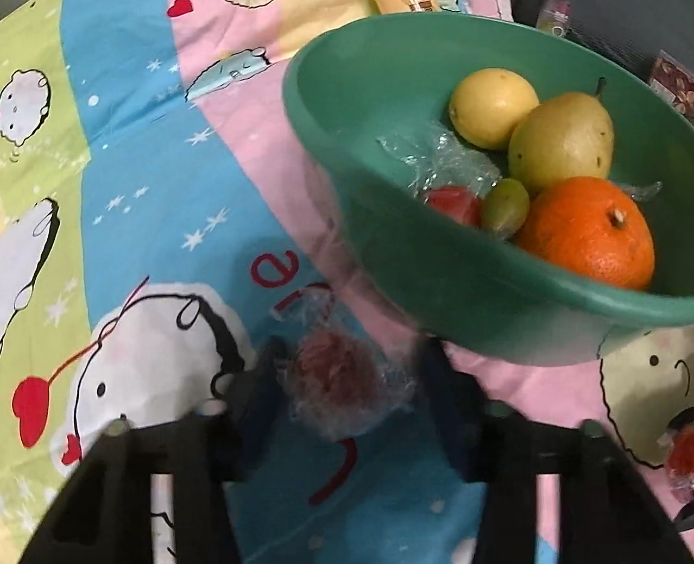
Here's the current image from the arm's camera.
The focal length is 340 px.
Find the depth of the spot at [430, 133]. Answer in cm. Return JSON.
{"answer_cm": 17.2}
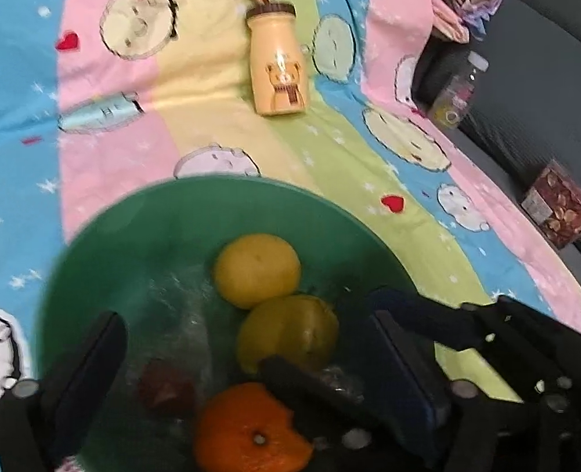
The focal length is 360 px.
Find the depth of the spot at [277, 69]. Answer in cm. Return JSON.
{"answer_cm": 38.1}
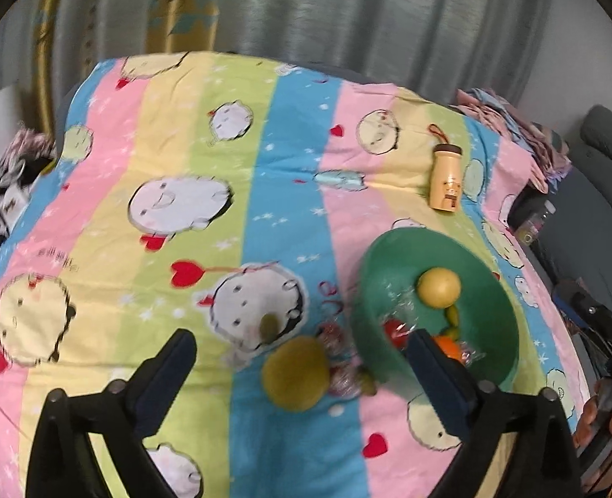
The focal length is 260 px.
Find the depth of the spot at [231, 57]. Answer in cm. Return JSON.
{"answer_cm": 37.9}
